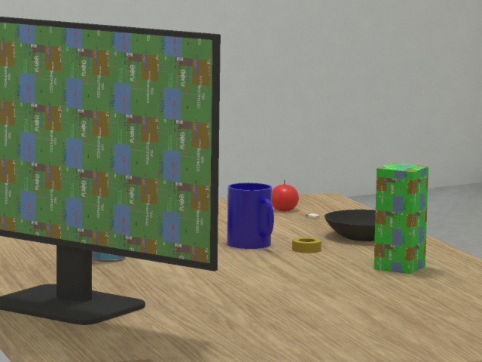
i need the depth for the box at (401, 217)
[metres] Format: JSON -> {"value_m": 3.39}
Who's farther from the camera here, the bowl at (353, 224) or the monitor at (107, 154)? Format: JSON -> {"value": "bowl"}
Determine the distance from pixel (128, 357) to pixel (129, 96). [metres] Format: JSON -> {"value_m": 0.43}
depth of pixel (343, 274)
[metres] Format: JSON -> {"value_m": 3.39}
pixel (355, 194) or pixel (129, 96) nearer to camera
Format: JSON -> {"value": "pixel (129, 96)"}
